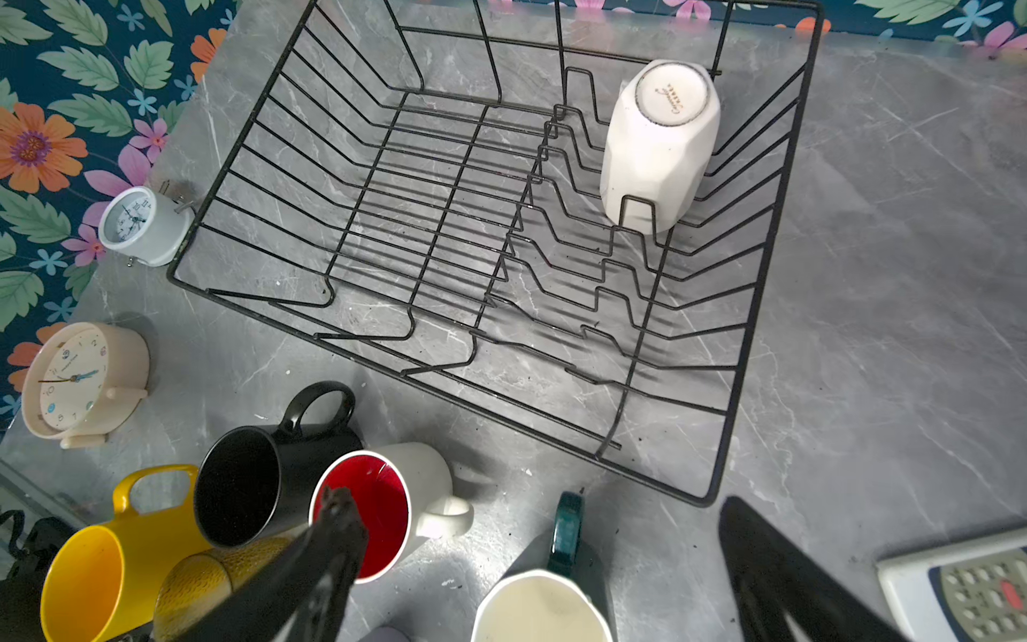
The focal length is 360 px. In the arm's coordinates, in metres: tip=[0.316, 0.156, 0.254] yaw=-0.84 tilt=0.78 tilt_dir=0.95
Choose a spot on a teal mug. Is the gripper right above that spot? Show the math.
Teal mug: at (547, 603)
Going straight down, the gripper lands at: (590, 451)
Offset right in the picture ~ -0.022 m
Offset up in the picture ~ -0.074 m
Picture right, in the arm's axes = (cos(yaw), sin(yaw)) = (cos(-0.84), sin(-0.84)) = (0.667, -0.745)
Picture up, in the arm's axes = (-sin(yaw), cos(yaw)) = (0.745, 0.667)
Move = offset right * picture right + offset up * picture up = -0.022 * (0.667, -0.745) + (-0.074) * (0.745, 0.667) = (-0.070, -0.033) m
Target = tip + move = (0.316, 0.156) + (-0.070, -0.033) = (0.246, 0.123) m
Length of the move = sqrt((-0.070)**2 + (-0.033)**2) = 0.077 m
Lined up (within 0.02 m)? 0.077 >= 0.02, so no
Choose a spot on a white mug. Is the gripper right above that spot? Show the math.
White mug: at (422, 506)
Going straight down, the gripper lands at: (590, 451)
Offset right in the picture ~ -0.121 m
Offset up in the picture ~ -0.034 m
Picture right, in the arm's axes = (cos(yaw), sin(yaw)) = (cos(-0.84), sin(-0.84)) = (0.667, -0.745)
Picture up, in the arm's axes = (-sin(yaw), cos(yaw)) = (0.745, 0.667)
Move = offset right * picture right + offset up * picture up = -0.121 * (0.667, -0.745) + (-0.034) * (0.745, 0.667) = (-0.106, 0.067) m
Target = tip + move = (0.316, 0.156) + (-0.106, 0.067) = (0.210, 0.223) m
Length of the move = sqrt((-0.106)**2 + 0.067**2) = 0.125 m
Lined up (within 0.02 m)? 0.125 >= 0.02, so no
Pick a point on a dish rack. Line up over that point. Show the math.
Dish rack: at (401, 208)
Going straight down, the gripper lands at: (590, 451)
Offset right in the picture ~ -0.205 m
Offset up in the picture ~ 0.247 m
Picture right, in the arm's axes = (cos(yaw), sin(yaw)) = (cos(-0.84), sin(-0.84)) = (0.667, -0.745)
Picture up, in the arm's axes = (-sin(yaw), cos(yaw)) = (0.745, 0.667)
Move = offset right * picture right + offset up * picture up = -0.205 * (0.667, -0.745) + 0.247 * (0.745, 0.667) = (0.047, 0.317) m
Target = tip + move = (0.316, 0.156) + (0.047, 0.317) = (0.363, 0.473) m
Length of the move = sqrt(0.047**2 + 0.317**2) = 0.320 m
Lined up to begin with (within 0.02 m)? 0.320 >= 0.02, so no
